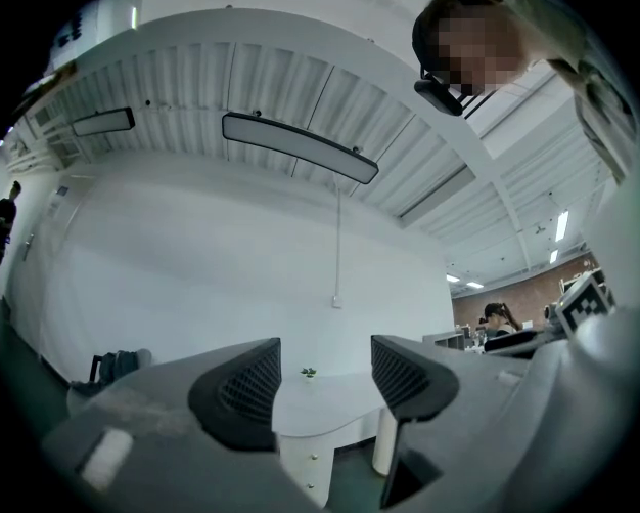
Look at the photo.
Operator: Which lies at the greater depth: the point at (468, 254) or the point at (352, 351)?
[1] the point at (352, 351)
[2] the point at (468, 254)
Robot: [2] the point at (468, 254)
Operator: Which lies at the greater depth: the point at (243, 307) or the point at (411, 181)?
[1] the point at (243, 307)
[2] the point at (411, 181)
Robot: [2] the point at (411, 181)
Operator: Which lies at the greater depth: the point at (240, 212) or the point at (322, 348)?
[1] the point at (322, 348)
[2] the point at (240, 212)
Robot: [2] the point at (240, 212)
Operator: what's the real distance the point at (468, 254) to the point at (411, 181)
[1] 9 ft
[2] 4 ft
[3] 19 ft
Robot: [1] 9 ft
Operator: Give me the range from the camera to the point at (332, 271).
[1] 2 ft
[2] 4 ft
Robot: [2] 4 ft
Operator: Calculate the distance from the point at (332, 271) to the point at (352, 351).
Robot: 2 ft
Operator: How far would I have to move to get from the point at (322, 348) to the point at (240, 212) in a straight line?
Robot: 4 ft
